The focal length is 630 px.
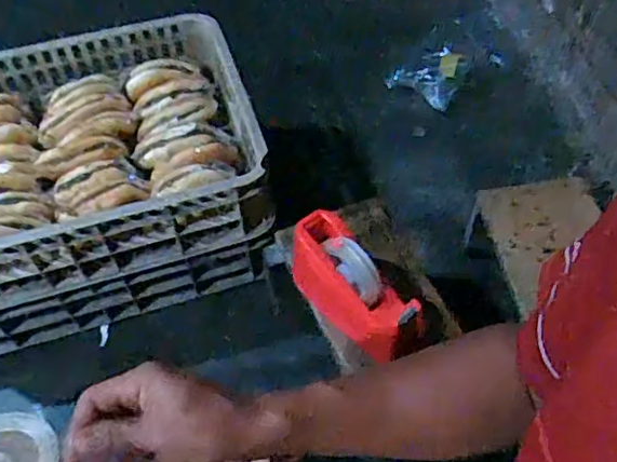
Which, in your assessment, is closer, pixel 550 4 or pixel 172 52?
pixel 172 52

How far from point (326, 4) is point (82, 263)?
0.783 m

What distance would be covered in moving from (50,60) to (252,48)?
39.7 centimetres

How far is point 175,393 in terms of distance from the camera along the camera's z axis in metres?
0.432

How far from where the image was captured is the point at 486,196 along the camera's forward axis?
39.48 inches

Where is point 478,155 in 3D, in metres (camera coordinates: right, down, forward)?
(0.353, -0.156, 1.311)

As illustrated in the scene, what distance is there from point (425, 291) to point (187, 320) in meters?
0.469

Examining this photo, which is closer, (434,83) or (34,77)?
(34,77)

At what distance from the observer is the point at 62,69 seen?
1131 millimetres

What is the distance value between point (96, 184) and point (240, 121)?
0.246 meters

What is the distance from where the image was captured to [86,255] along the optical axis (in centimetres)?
91.5

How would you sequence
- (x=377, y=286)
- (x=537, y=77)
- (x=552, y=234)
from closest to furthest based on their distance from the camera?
(x=377, y=286), (x=552, y=234), (x=537, y=77)

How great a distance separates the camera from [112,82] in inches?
44.05

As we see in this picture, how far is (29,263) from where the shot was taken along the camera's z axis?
2.951 ft

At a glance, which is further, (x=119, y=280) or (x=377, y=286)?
(x=119, y=280)

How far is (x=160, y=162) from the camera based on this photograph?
0.992 m

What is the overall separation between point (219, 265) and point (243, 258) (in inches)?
1.56

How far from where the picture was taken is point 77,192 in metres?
0.986

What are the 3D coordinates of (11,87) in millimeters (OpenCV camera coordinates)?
(-521, -251, 1128)

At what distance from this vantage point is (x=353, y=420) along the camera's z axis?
1.481 ft

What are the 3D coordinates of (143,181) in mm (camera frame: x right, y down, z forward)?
(-258, -77, 999)

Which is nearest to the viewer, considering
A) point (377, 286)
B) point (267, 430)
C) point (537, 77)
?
point (267, 430)

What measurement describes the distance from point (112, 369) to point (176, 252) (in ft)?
0.916
